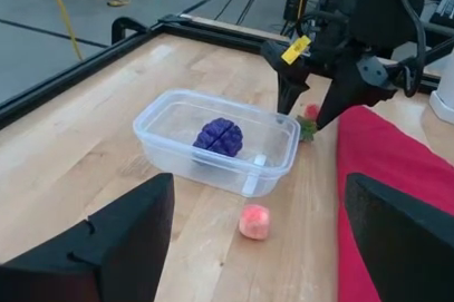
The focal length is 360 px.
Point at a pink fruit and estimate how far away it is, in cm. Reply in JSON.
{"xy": [254, 220], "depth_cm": 32.6}
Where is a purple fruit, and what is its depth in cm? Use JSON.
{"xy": [220, 138], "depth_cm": 39.8}
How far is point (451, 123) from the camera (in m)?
0.612
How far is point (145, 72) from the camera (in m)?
0.611
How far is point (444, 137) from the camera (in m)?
0.567
